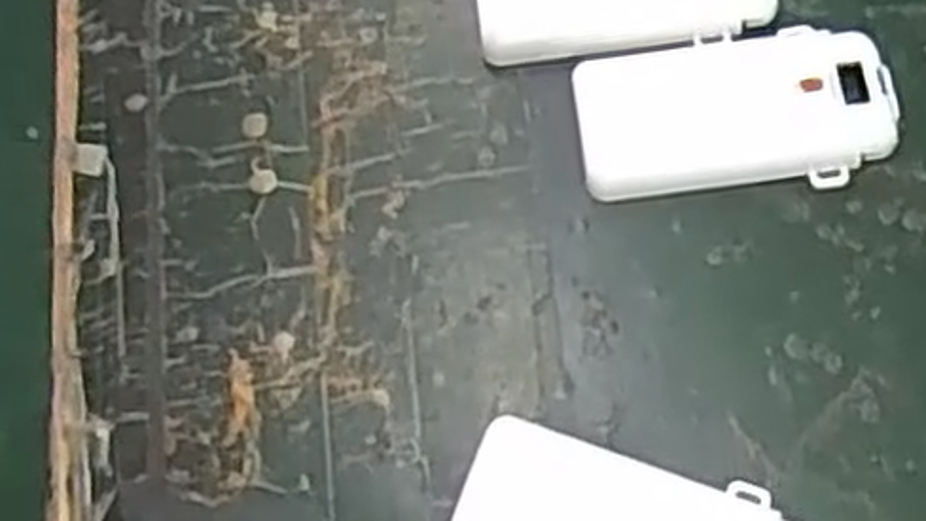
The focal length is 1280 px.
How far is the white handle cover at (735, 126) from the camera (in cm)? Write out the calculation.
Edge pixels: (577, 122), (899, 101)
Real span: about 9.6 cm
Span in the image = sqrt((899 - 577)^2 + (122 - 101)^2) = 323 px
Distance = focal length * real span / span in the image = 1280 * 9.6 / 323 = 38.0 cm
